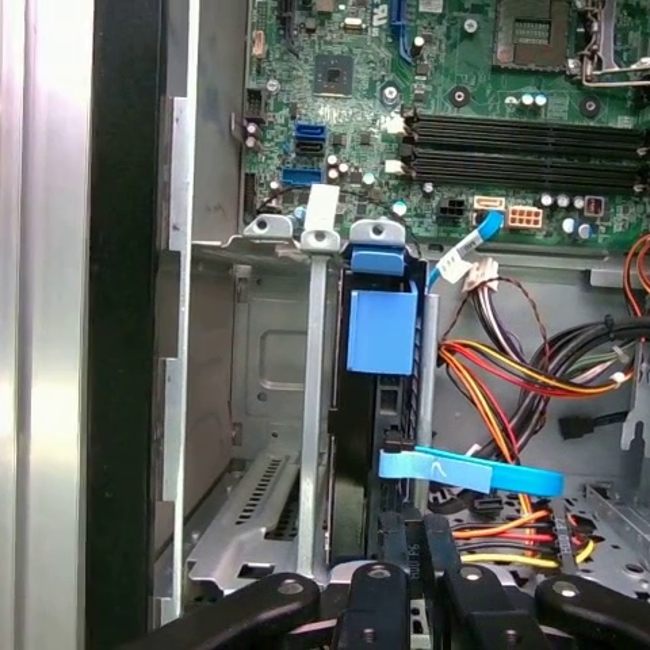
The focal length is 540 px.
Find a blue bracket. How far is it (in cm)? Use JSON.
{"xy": [427, 463], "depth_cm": 16.4}
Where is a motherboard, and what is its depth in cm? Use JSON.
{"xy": [446, 111], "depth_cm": 30.0}
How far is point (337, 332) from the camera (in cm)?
17.3
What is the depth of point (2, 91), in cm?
31.4
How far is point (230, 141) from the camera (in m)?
0.28
